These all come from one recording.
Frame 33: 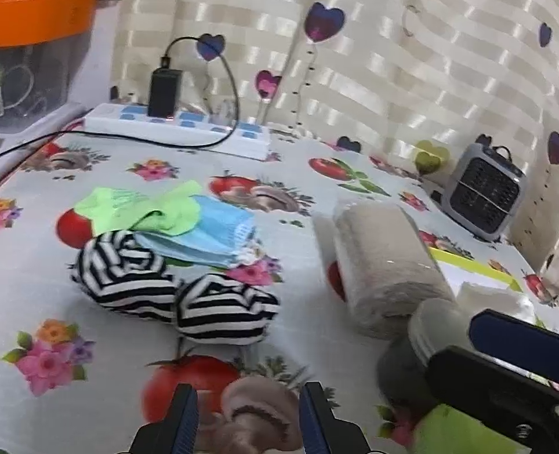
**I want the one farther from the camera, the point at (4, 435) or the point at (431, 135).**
The point at (431, 135)

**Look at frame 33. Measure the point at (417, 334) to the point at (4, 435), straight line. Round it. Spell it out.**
Twenty-five centimetres

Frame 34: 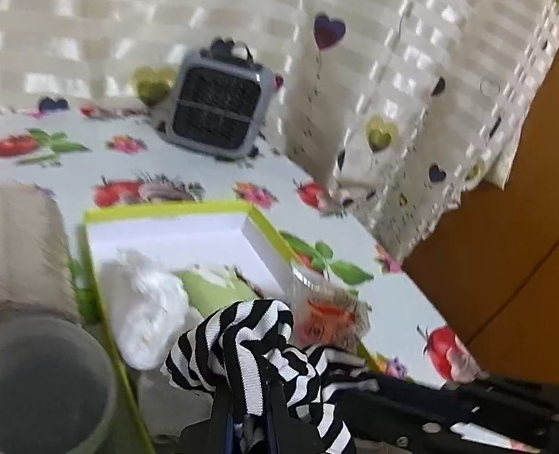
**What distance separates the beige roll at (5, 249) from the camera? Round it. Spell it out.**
Fourteen centimetres

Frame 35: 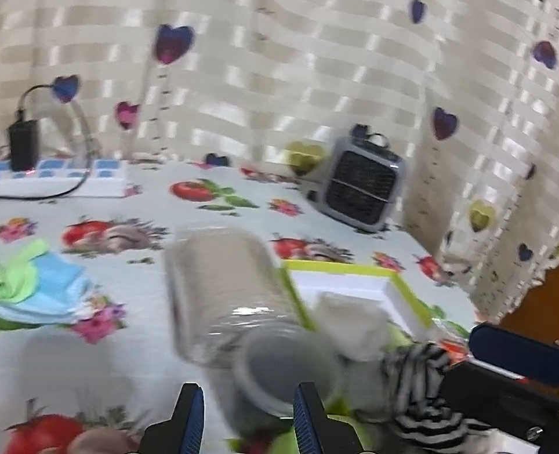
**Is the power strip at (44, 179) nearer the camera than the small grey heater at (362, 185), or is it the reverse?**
The power strip

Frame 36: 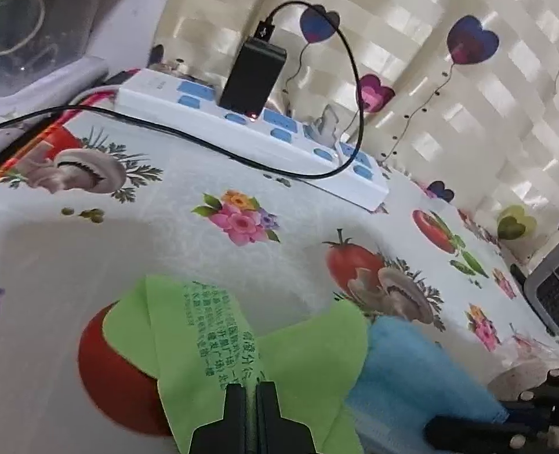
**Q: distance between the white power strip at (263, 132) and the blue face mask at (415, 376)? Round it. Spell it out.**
Twenty-three centimetres

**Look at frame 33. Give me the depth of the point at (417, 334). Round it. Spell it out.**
Twenty centimetres

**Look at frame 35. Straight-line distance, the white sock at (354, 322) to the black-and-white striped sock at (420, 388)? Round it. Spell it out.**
Six centimetres

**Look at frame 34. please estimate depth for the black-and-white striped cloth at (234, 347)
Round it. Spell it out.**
Ten centimetres

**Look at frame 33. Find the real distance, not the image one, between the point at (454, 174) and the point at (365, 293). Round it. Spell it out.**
Thirty-nine centimetres

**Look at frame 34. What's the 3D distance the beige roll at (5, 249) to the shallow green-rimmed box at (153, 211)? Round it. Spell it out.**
Fourteen centimetres

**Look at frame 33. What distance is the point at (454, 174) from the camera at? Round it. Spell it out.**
Fifty-three centimetres

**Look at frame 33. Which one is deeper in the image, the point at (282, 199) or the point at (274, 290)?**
The point at (282, 199)

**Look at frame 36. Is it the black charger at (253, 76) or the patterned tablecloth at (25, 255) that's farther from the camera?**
The black charger

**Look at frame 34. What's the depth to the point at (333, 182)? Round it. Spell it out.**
Sixty-three centimetres

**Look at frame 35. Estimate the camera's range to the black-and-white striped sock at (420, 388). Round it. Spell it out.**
Nineteen centimetres

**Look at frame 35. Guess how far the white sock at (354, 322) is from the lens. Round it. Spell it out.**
Twenty-three centimetres

